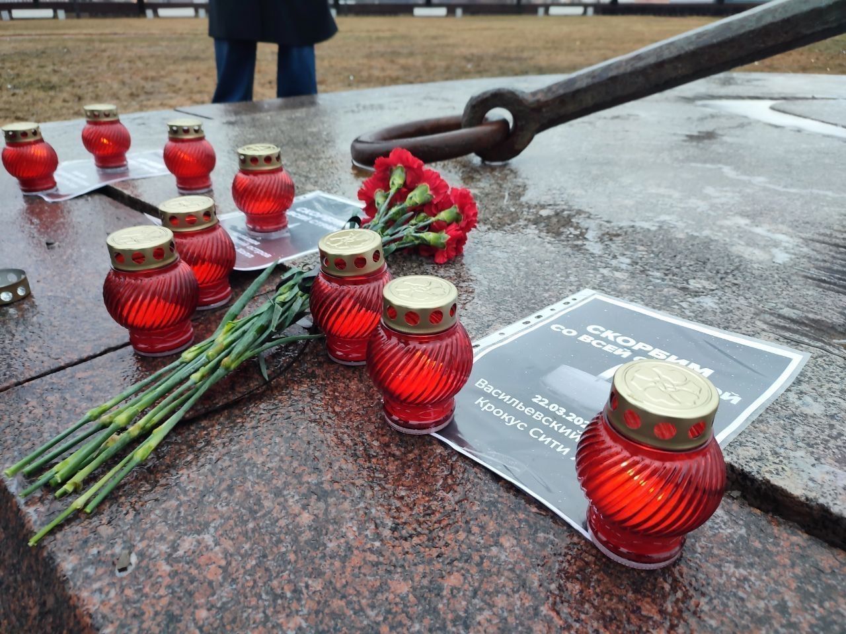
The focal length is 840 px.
Tell me how far into the scene the red carnation flower near x=386, y=179 sits, measured from the camera. Report lengths in inches.
36.3
Can you measure the green flower stem near x=154, y=440 to the black and white poster near x=577, y=379 (inches)?
13.3
By what amount is the black and white poster near x=577, y=379 deeper than the gold metal lid near x=662, y=405 (inches)?
8.2
In the actual world, the gold metal lid near x=662, y=405 is how far from the point at x=737, y=446 (inches)?
6.6
Guess how far the green flower stem near x=154, y=440 is from the lens. Report lengths in inches.
23.8
